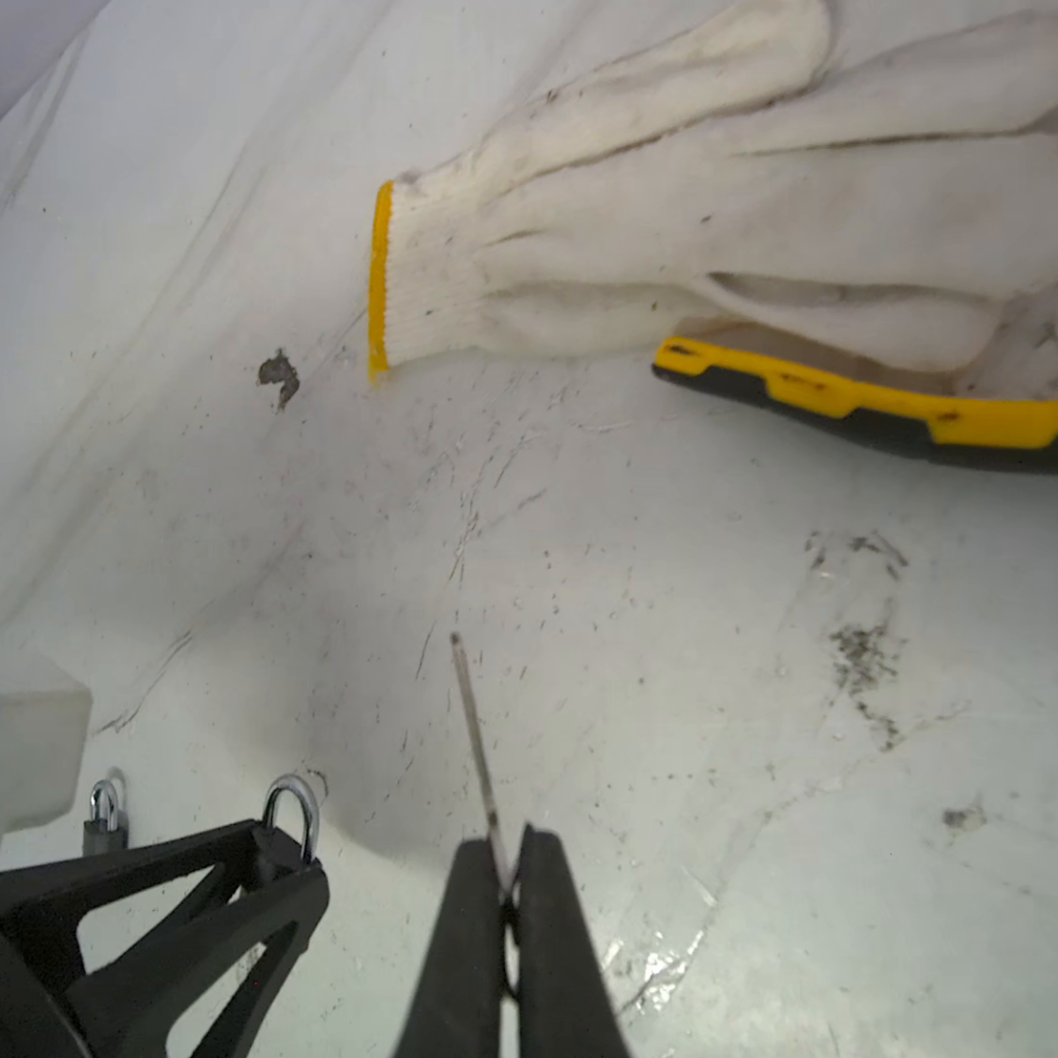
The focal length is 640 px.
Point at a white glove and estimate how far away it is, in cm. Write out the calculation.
Location: (737, 214)
Edge pixels: (734, 2), (734, 318)
Apparent size = 318 - 2 = 316 px
Actual size ≈ 8.2 cm
Distance from the camera = focal length · actual size / apparent size = 640 · 8.2 / 316 = 16.6 cm
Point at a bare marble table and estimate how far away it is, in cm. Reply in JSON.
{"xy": [687, 740], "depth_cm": 17.8}
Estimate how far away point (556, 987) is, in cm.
6.5
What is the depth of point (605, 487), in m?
0.20
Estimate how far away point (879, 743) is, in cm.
15.2
